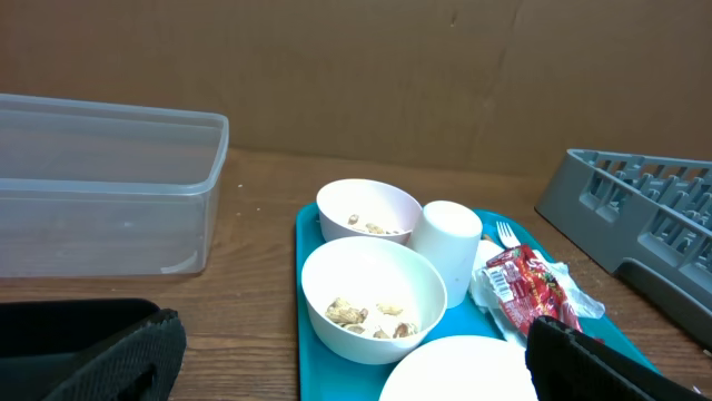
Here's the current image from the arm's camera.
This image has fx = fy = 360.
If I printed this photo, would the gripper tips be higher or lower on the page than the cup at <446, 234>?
Lower.
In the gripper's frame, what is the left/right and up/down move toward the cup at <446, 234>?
7.8 centimeters right; 9.2 centimeters down.
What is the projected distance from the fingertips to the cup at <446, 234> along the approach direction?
20.0 centimeters.
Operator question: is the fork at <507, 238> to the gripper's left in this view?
No.
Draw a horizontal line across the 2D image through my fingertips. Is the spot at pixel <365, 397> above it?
No.
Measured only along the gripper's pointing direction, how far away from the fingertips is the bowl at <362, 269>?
19.8 centimeters.
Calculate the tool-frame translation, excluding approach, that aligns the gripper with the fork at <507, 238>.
19.3 centimeters right; 17.5 centimeters down.
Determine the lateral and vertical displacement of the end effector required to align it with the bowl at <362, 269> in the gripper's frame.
0.4 centimeters right; 12.8 centimeters down.
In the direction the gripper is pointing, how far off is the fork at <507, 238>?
32.5 centimeters.
